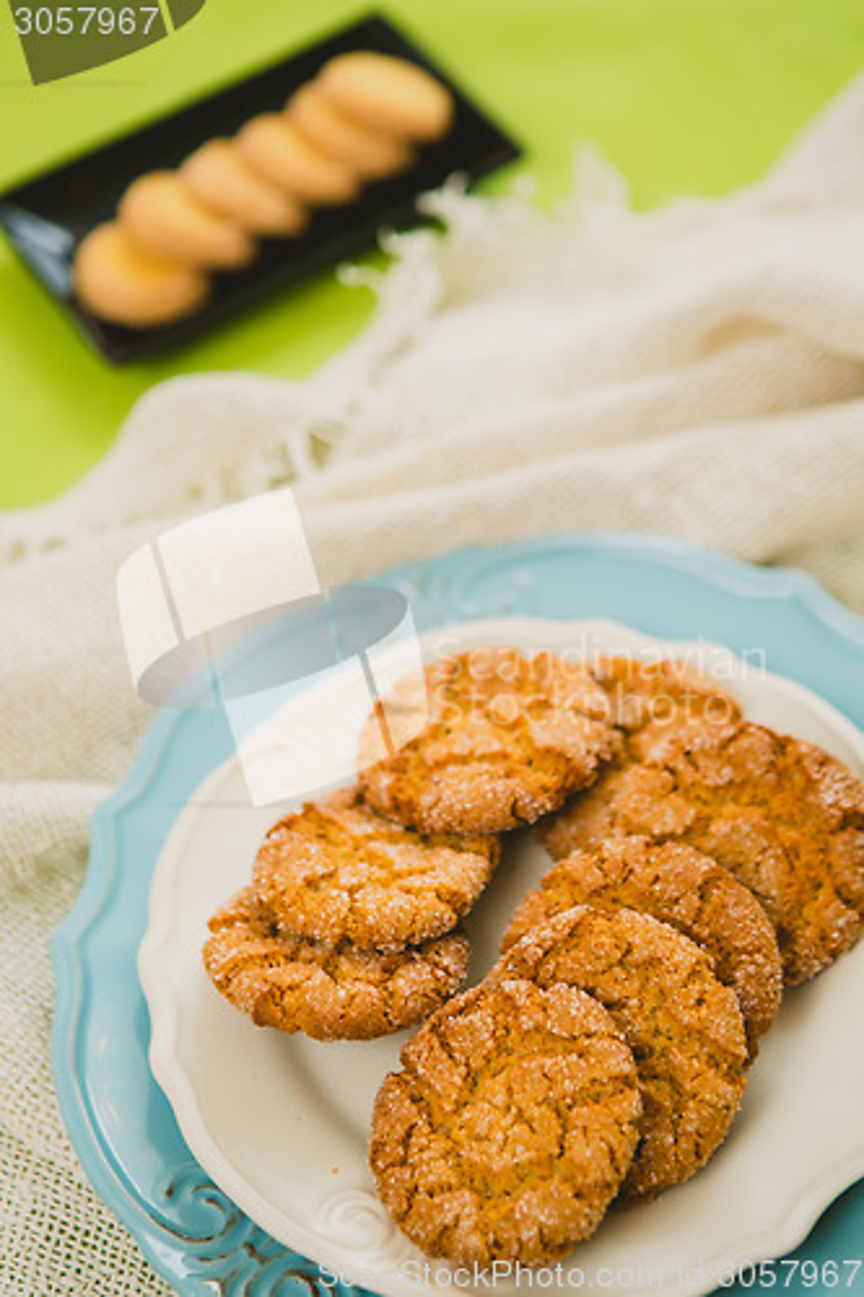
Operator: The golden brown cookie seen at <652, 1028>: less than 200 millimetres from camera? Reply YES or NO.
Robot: NO
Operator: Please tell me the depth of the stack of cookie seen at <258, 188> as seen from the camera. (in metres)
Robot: 0.741 metres
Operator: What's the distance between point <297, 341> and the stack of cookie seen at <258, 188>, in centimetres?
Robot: 5.7 centimetres
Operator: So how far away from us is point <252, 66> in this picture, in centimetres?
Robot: 78.4 centimetres
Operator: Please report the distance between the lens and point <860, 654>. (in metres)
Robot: 0.580 metres
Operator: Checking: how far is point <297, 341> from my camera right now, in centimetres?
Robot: 73.6 centimetres
